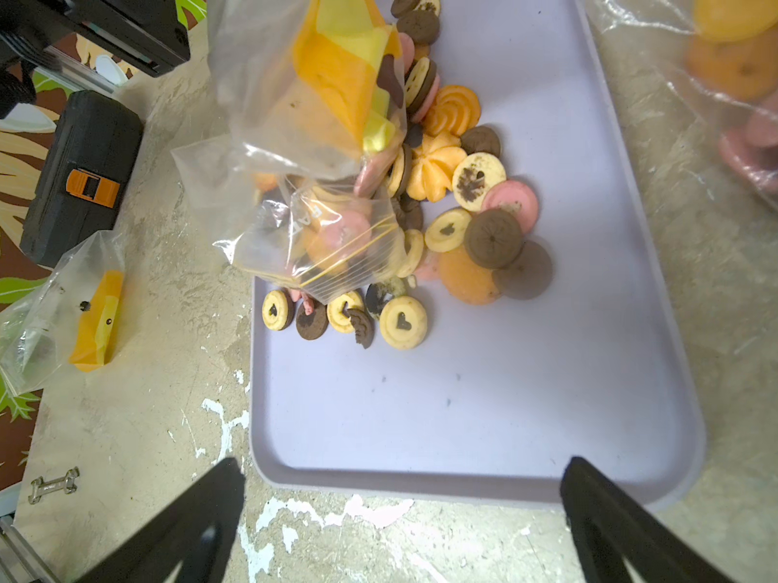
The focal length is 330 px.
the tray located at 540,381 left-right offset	right: 0.07 meters
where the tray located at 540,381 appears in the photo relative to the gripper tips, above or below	above
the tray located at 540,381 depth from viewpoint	0.17 meters
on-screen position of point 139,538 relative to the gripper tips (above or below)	below
